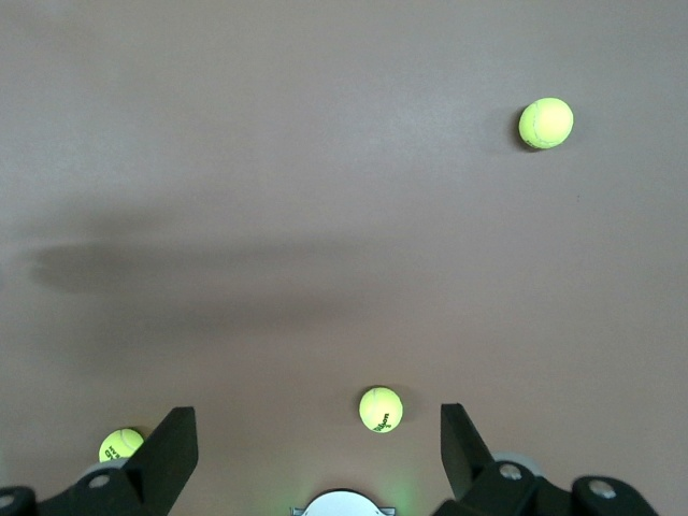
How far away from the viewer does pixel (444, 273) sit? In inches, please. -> 25
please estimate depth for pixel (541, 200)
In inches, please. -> 24
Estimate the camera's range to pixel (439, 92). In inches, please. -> 23
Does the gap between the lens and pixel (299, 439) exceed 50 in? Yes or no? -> No
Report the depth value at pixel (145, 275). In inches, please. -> 26
